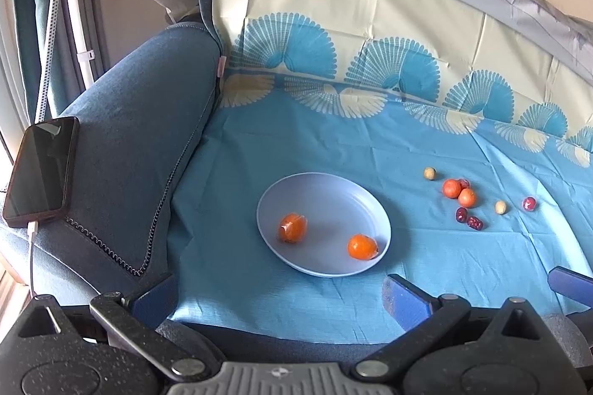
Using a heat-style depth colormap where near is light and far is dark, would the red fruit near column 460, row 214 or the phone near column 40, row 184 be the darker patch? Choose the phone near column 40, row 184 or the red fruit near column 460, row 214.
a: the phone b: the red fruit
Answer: b: the red fruit
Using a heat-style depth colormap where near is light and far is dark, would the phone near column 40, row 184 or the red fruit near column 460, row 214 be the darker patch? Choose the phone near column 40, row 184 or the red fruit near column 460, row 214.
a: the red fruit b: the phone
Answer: a: the red fruit
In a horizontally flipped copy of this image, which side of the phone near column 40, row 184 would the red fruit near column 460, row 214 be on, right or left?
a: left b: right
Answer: a: left
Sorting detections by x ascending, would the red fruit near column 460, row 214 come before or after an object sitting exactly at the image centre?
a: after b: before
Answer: a: after
